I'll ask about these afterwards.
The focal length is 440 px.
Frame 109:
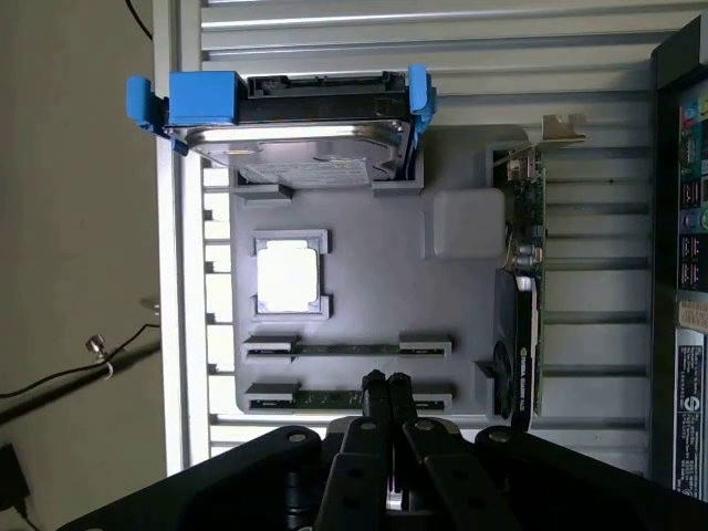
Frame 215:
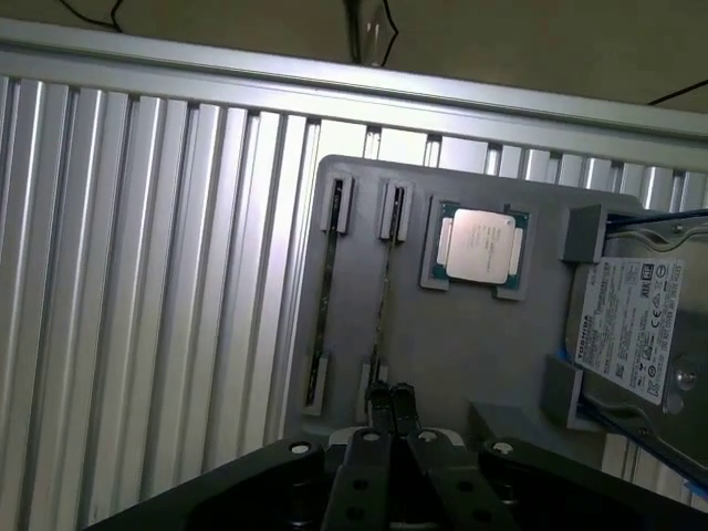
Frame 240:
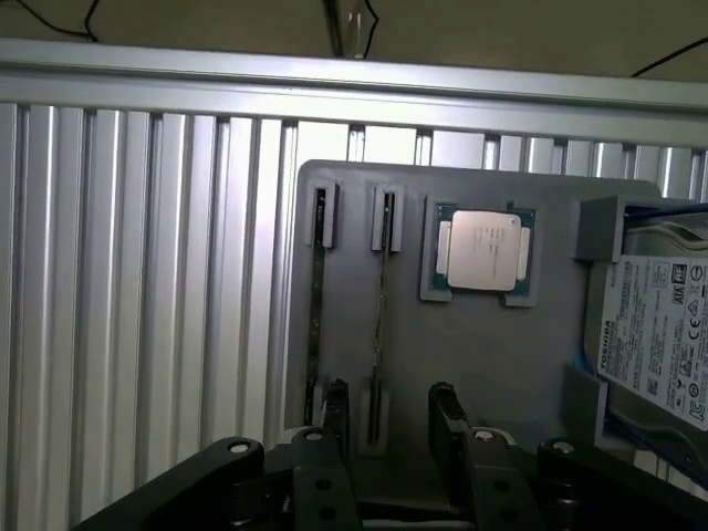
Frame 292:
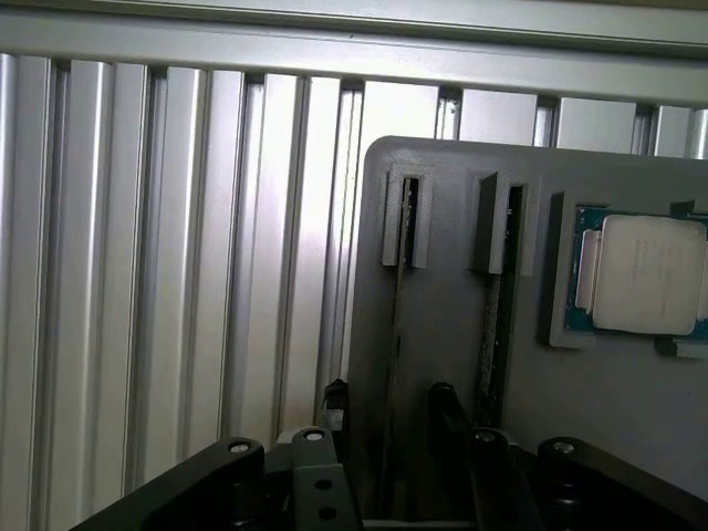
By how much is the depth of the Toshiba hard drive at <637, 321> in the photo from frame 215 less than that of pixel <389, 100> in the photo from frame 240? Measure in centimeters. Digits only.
6.0
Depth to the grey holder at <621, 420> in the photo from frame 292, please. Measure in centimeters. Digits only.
17.0
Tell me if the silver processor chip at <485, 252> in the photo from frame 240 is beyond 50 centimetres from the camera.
No
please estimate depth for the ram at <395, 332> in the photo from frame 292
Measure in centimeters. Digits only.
16.4
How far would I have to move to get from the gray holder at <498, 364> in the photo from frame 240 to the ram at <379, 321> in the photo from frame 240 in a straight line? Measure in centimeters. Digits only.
7.3
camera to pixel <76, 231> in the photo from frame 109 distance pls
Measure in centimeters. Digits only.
127.8
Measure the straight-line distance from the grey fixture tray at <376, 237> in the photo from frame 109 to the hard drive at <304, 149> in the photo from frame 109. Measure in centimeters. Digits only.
13.2
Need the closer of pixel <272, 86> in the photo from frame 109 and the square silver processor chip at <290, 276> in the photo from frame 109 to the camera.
pixel <272, 86> in the photo from frame 109
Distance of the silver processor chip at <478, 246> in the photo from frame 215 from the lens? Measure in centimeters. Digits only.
26.0
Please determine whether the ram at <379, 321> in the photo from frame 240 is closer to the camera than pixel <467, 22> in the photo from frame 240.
Yes
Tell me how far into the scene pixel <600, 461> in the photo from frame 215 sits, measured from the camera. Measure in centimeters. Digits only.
28.2
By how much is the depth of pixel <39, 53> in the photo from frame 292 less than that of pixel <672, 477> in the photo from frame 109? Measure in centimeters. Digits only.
12.2
